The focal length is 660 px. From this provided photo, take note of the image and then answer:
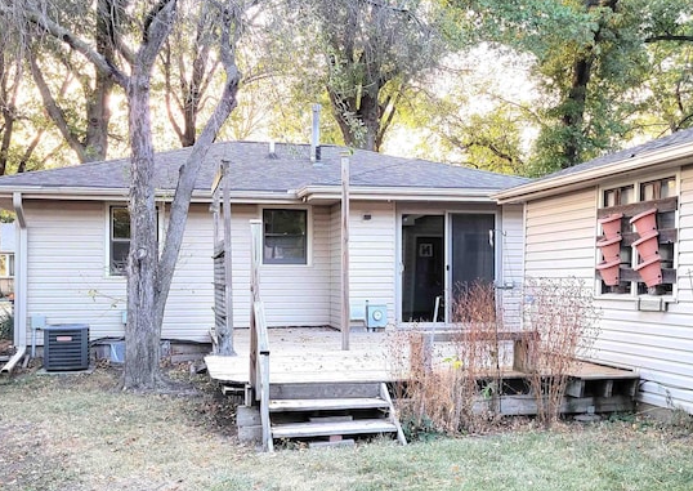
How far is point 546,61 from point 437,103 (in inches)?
390

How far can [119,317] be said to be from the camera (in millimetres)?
10040

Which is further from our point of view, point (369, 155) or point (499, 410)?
point (369, 155)

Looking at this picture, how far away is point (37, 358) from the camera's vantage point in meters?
9.61

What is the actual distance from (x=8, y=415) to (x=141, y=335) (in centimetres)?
160

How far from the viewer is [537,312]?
248 inches

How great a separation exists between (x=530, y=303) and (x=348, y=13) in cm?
368

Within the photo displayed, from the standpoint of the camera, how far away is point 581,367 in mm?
6722

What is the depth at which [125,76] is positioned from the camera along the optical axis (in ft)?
24.5

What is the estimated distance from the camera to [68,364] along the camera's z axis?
8928 mm

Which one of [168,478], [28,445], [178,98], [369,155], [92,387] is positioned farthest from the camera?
[178,98]

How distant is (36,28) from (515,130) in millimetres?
17833

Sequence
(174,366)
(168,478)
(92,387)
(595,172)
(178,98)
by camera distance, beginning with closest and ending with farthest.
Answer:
(168,478)
(595,172)
(92,387)
(174,366)
(178,98)

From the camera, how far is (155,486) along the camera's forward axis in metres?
4.41

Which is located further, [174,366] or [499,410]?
[174,366]

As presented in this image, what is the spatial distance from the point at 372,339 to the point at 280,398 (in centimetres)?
355

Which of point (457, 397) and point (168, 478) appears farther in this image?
point (457, 397)

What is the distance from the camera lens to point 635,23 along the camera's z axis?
16.9 m

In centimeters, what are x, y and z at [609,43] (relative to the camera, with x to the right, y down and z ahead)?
(693, -532, 1704)

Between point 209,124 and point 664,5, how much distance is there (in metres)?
13.4

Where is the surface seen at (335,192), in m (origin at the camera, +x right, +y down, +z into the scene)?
(-0.16, -0.78, 9.62)

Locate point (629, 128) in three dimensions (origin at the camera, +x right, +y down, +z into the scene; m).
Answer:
(8.04, -3.33, 18.47)

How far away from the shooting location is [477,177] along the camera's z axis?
11355 mm
